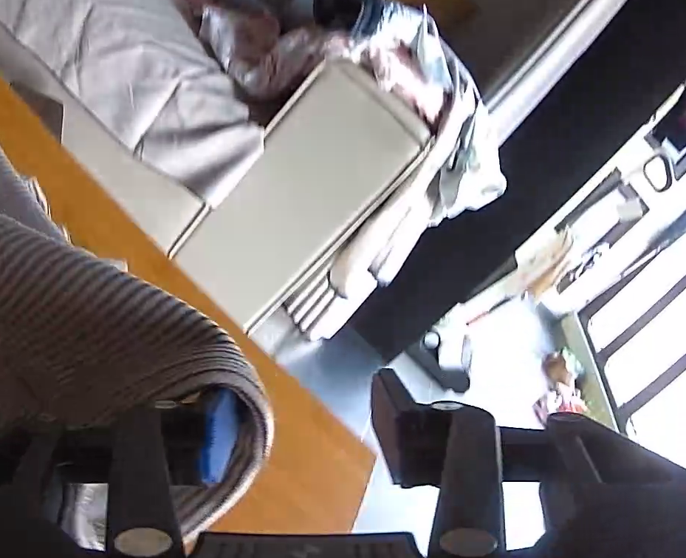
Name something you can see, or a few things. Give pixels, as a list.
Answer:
- sleeve cuff [151,341]

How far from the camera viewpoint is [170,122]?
38.32 inches

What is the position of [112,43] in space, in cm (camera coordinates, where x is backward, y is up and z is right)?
(-94.8, 46.0, -44.9)

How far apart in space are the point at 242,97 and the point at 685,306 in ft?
9.893

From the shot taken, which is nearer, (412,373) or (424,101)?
(424,101)

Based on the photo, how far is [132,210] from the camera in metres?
1.063

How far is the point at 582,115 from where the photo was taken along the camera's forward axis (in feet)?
4.196

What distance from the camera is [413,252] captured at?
1.507 meters

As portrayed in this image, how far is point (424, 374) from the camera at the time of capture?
1.864 metres

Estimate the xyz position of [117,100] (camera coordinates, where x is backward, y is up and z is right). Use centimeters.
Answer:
(-97.9, 34.7, -44.0)

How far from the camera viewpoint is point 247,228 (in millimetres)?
1029

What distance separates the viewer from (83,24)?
3.112 ft

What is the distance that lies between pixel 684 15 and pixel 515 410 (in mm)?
1705

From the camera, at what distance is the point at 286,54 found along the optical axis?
991 mm

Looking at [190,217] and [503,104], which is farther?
[503,104]

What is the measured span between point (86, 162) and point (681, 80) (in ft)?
4.826

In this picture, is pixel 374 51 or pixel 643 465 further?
pixel 374 51

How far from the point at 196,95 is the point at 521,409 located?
196.8 centimetres
